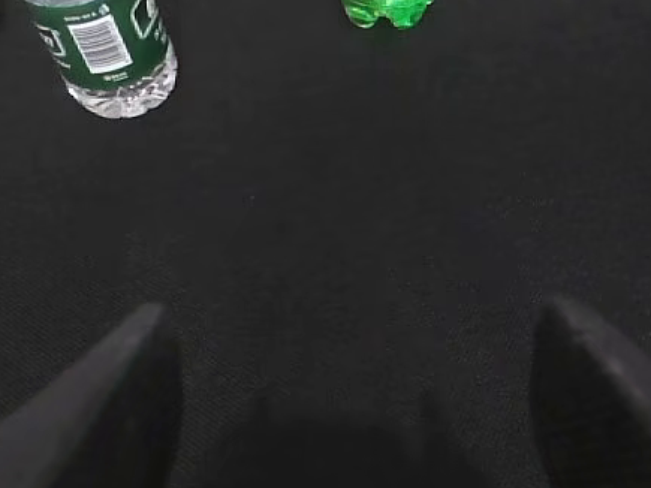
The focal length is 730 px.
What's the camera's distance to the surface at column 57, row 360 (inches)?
13.9
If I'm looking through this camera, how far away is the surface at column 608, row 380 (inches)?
3.6
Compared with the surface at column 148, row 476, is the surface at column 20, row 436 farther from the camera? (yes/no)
no
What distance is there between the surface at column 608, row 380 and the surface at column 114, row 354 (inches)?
2.5
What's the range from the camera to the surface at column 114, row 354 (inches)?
4.0
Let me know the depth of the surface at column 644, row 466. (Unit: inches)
3.2
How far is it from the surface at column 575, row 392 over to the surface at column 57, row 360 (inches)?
11.8
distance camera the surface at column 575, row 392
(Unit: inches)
4.0
